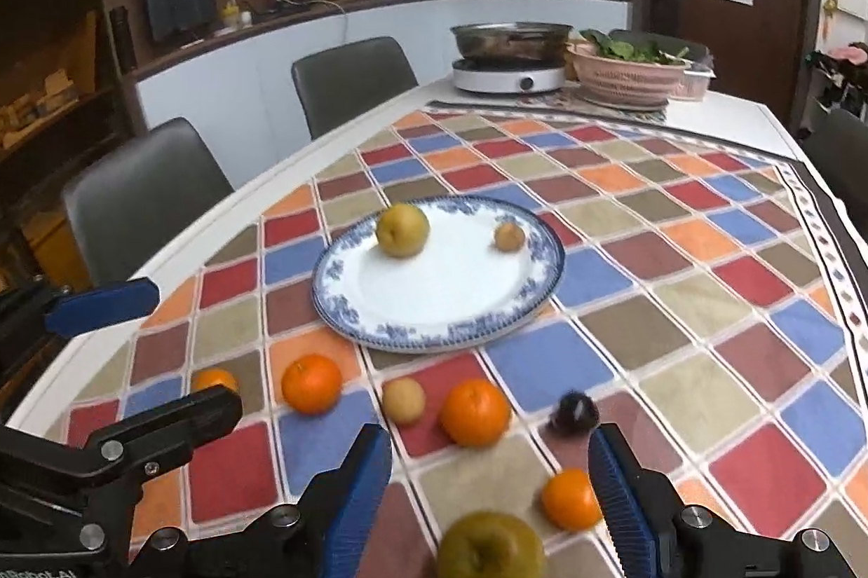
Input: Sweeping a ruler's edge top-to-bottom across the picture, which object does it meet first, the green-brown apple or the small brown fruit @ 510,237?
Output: The small brown fruit.
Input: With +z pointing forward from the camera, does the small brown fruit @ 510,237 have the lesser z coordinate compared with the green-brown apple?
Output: No.
